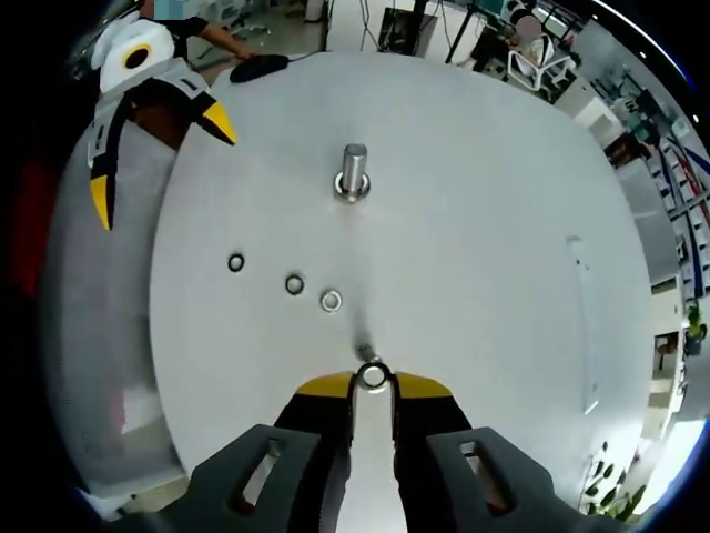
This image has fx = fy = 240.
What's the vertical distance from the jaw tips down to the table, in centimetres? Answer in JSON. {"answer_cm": 7.0}
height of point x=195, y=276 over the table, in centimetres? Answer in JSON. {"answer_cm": 0.0}
